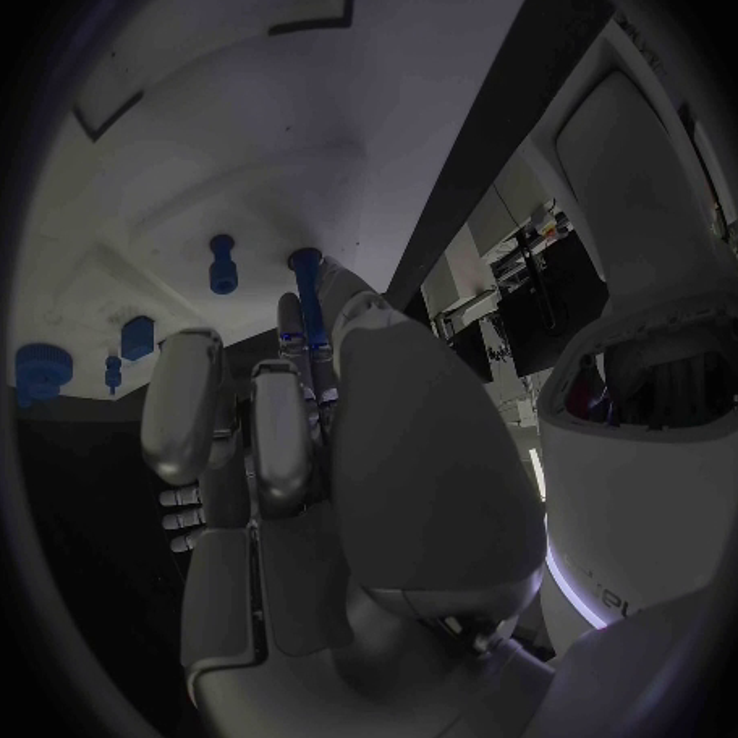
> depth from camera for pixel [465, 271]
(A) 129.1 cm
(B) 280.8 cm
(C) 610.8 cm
(A) 129.1 cm
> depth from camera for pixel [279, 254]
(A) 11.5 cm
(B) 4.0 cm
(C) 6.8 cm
(A) 11.5 cm
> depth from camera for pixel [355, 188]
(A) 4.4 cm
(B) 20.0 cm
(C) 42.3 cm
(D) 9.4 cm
(D) 9.4 cm
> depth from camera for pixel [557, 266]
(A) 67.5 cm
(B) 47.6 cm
(A) 67.5 cm
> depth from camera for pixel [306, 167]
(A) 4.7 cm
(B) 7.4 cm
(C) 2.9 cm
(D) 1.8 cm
(B) 7.4 cm
